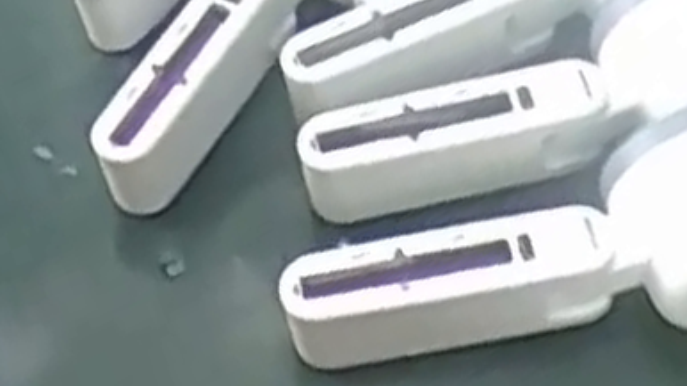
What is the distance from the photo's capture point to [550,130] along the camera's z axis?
0.454m

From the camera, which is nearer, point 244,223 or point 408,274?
point 408,274

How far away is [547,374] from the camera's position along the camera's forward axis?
445 millimetres

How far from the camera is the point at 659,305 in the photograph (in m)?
0.434

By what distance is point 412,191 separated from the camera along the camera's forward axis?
468 mm

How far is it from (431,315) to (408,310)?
1.2 cm

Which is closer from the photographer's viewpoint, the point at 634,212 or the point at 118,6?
the point at 634,212

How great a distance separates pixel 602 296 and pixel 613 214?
1.07 inches

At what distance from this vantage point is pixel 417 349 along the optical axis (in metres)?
0.444

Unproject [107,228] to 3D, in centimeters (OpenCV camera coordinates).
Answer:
(-8.3, 1.3, 47.7)

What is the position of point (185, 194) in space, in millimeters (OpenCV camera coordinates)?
(-57, 1, 485)

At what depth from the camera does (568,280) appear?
16.62 inches

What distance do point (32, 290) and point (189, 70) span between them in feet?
0.306

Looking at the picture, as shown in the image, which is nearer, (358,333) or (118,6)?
(358,333)

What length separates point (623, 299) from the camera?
447 mm

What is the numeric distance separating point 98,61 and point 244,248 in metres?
0.098

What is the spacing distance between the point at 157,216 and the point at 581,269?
0.498ft

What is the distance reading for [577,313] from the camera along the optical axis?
44.5 cm

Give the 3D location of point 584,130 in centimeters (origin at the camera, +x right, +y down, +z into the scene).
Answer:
(8.1, -2.1, 46.0)

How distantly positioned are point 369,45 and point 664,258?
124mm

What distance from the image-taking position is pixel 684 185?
0.424 meters
